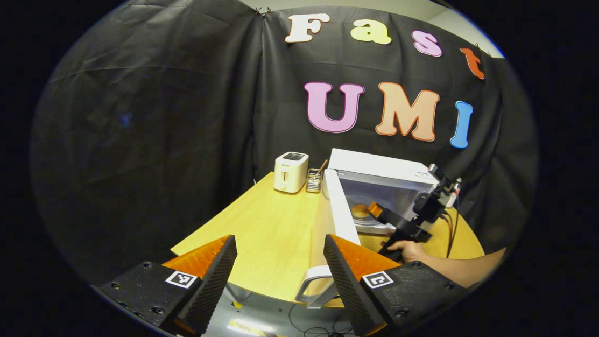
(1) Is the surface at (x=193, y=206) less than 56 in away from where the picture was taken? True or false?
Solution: True
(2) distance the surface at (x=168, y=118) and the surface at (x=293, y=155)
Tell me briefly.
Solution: They're about 23 in apart.
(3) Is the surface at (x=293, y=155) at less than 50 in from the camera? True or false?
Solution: True
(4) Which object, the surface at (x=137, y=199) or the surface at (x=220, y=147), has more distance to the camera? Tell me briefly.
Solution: My answer is the surface at (x=220, y=147).
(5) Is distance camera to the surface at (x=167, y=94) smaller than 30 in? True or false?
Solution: True
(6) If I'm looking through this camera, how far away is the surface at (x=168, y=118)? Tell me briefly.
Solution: Roughly 17 in.
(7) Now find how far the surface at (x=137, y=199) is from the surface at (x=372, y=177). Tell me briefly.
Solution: roughly 29 in
